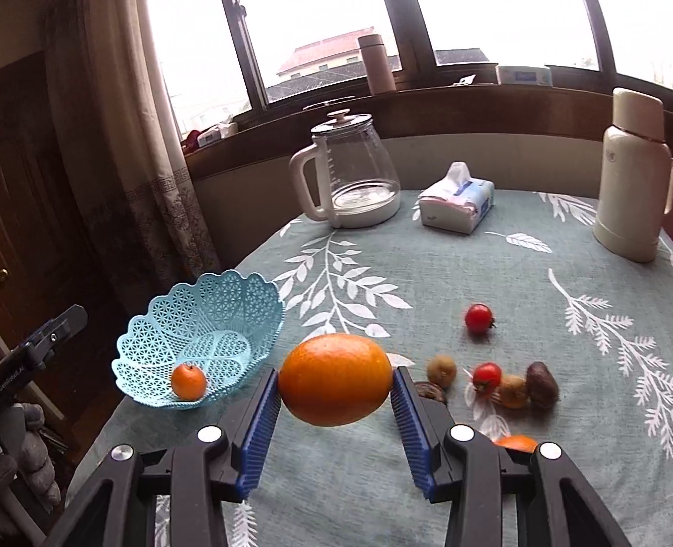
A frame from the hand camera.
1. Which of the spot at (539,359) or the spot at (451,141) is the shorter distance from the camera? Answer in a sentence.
It looks like the spot at (539,359) is nearer.
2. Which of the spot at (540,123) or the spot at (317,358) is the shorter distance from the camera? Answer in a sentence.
It looks like the spot at (317,358) is nearer.
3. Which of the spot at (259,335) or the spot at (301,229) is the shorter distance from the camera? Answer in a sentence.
It looks like the spot at (259,335) is nearer.
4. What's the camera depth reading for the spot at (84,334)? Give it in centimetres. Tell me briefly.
About 126.9 centimetres.
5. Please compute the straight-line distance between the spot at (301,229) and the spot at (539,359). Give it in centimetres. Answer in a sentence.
That's roughly 45.7 centimetres.
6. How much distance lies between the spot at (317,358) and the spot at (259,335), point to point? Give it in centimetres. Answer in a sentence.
The distance is about 25.7 centimetres.
